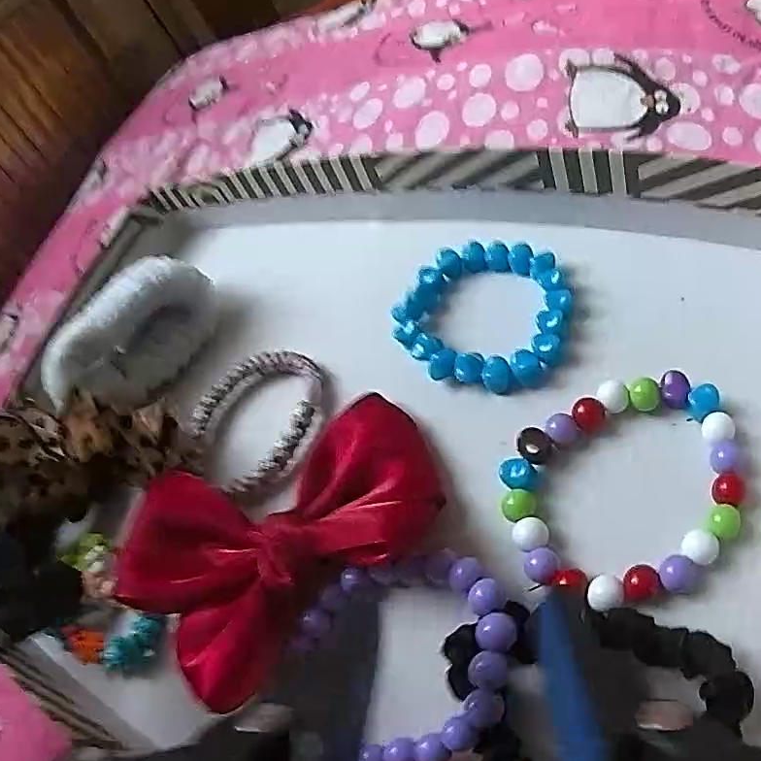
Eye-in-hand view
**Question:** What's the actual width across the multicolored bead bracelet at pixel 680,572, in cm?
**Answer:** 6.5 cm.

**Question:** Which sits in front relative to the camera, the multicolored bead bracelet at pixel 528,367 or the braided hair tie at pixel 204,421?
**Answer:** The multicolored bead bracelet.

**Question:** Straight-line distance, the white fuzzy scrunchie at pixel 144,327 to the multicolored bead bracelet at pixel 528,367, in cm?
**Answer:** 15.6 cm.

